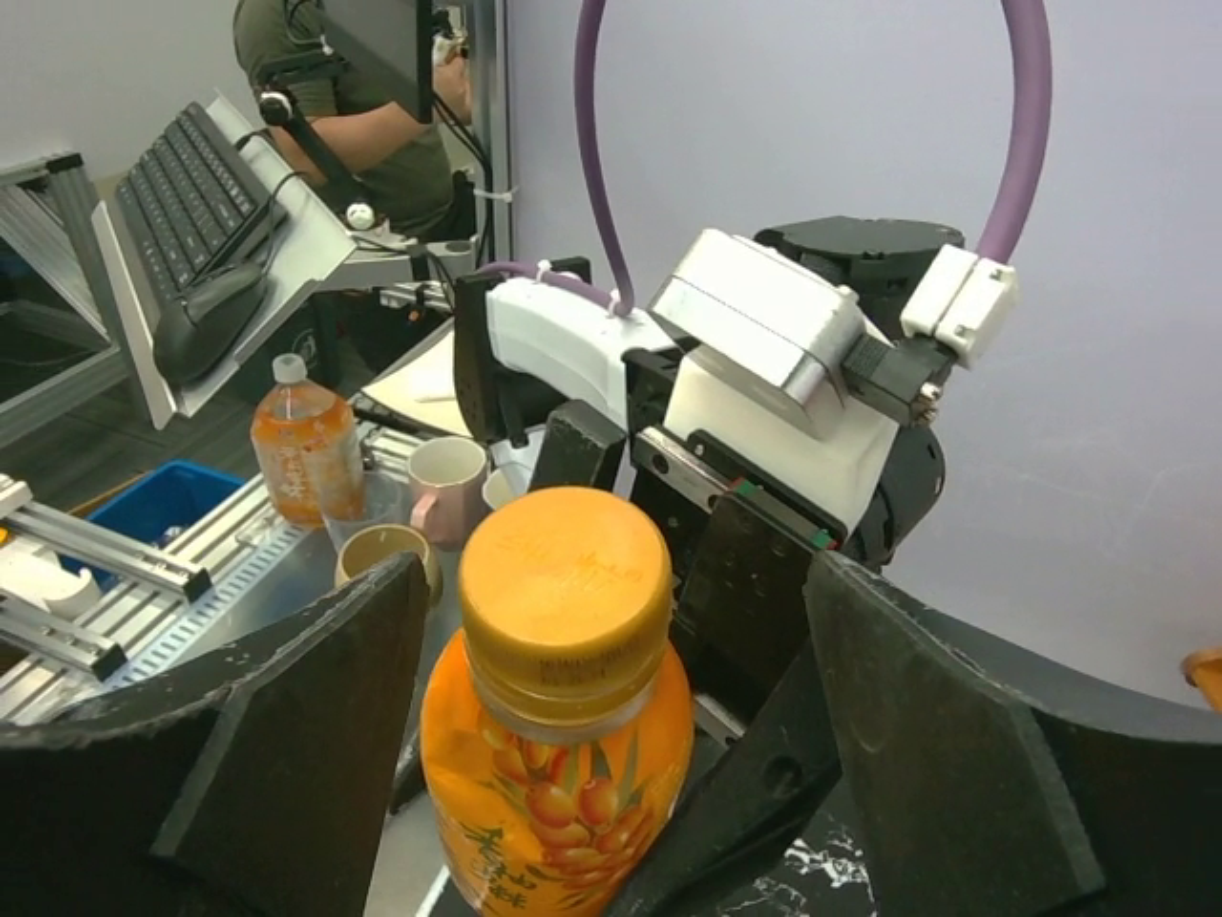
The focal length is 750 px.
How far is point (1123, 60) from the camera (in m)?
0.494
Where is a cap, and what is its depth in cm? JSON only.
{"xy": [566, 568], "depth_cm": 13.2}
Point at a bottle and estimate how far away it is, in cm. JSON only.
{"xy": [558, 726], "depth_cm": 13.9}
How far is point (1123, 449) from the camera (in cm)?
63.0
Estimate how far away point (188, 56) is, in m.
2.017
